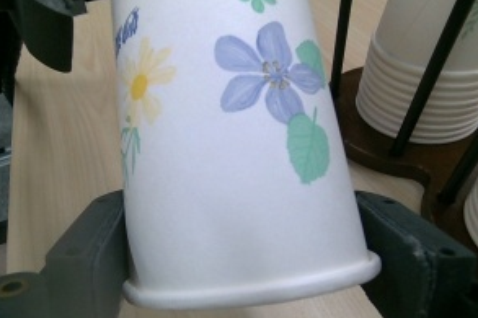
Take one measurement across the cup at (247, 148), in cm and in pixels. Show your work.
True size ≈ 4.1 cm
Edges: (123, 154), (341, 144)
Apparent size = sqrt((341 - 123)^2 + (154 - 144)^2) = 218 px
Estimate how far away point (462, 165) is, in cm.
15.9
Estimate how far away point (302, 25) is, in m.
0.068
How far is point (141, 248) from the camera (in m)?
0.064
